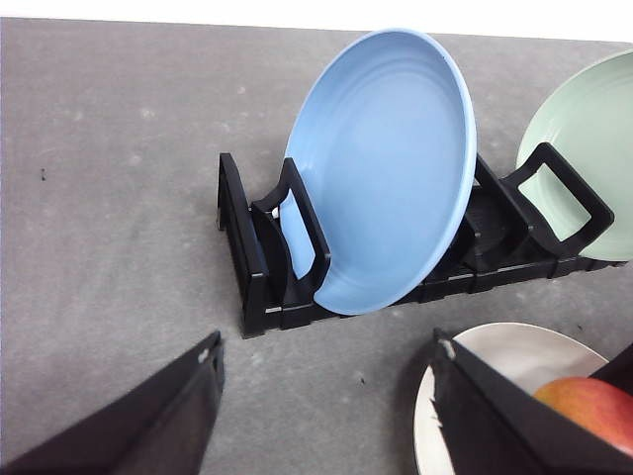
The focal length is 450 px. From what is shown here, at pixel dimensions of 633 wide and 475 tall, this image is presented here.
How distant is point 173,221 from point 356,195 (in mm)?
167

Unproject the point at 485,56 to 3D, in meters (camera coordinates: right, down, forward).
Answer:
(0.253, -0.293, 0.735)

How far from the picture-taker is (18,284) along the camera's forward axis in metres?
0.332

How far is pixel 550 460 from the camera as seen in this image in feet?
0.232

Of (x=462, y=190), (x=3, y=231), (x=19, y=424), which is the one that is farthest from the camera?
(x=3, y=231)

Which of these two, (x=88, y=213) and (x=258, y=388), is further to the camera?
(x=88, y=213)

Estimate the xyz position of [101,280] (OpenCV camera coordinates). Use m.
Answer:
(-0.176, 0.034, 0.348)

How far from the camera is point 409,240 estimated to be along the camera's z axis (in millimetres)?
300

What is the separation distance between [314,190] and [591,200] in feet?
0.837

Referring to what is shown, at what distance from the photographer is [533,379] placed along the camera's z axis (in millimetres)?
367

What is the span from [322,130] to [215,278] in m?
0.155

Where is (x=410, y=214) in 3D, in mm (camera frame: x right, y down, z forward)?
(55, -15, 305)

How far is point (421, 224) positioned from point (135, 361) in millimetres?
217

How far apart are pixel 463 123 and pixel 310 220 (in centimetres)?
12.6

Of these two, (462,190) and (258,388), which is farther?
(258,388)

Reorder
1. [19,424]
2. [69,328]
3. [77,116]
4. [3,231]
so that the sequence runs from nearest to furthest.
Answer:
[19,424] < [69,328] < [3,231] < [77,116]

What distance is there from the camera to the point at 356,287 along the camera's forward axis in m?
0.334

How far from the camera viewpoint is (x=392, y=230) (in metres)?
0.322

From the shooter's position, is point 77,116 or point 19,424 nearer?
point 19,424

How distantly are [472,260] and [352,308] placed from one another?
0.141 meters

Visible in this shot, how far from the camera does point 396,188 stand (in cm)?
32.3

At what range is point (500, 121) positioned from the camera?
616 mm

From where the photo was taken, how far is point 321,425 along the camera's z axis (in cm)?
31.1
